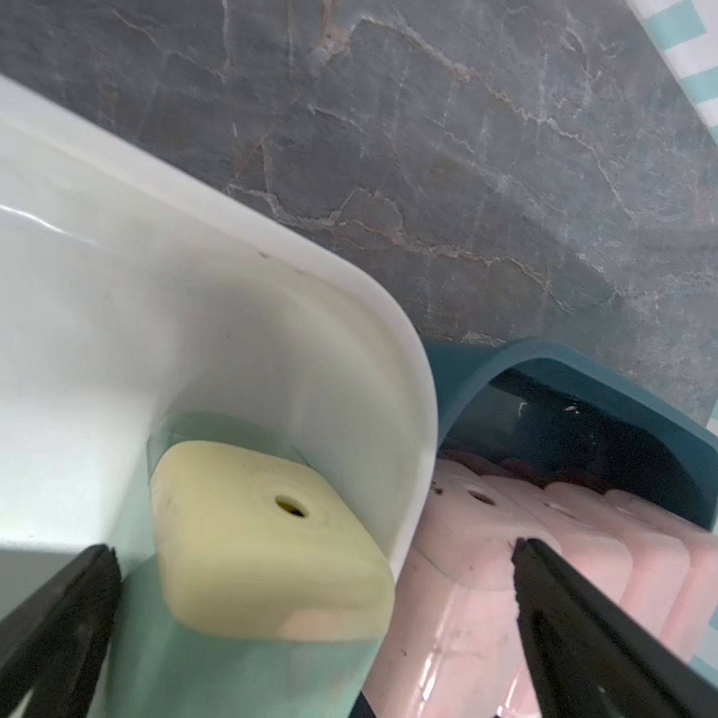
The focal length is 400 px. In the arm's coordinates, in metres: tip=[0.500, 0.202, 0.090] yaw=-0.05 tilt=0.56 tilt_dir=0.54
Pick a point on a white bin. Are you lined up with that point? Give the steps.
White bin: pixel (7, 292)
Going straight down, the gripper lands at: (314, 576)
Gap right in the image ≈ -0.065 m
Gap up in the image ≈ 0.060 m
Image right, in the arm's axes = (cos(yaw), sin(yaw)) = (cos(-0.05), sin(-0.05)) = (0.999, -0.050)
Image up, in the arm's axes = (-sin(yaw), cos(yaw)) = (0.050, 0.999)
Move = gap right × image right + gap up × image up = -0.065 × (0.999, -0.050) + 0.060 × (0.050, 0.999) = (-0.062, 0.063) m
Goal = tip + move = (0.500, 0.202) + (-0.062, 0.063) = (0.438, 0.265) m
Length of the move = √((-0.062)² + 0.063²) = 0.088 m
Lined up (within 0.02 m)? 0.088 ≥ 0.02, so no
